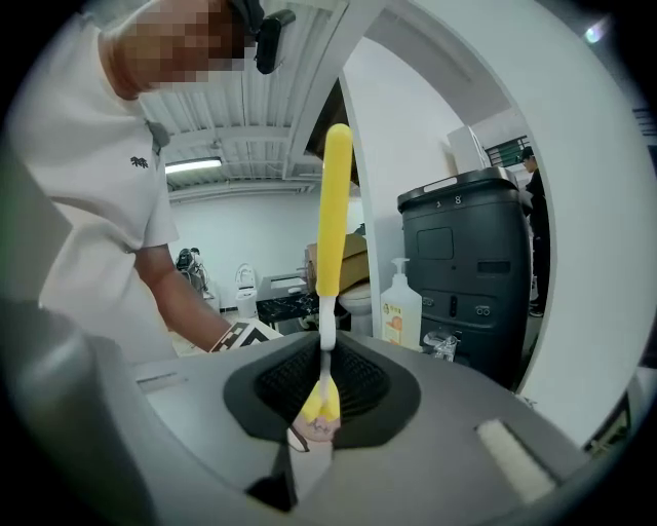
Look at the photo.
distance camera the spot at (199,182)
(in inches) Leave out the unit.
105.0

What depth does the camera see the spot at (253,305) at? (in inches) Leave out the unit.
111.2

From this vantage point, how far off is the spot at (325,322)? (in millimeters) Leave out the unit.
95

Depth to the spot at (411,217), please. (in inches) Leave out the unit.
25.6

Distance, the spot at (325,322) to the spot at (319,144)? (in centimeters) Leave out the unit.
265.6

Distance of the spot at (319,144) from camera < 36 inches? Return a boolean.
false

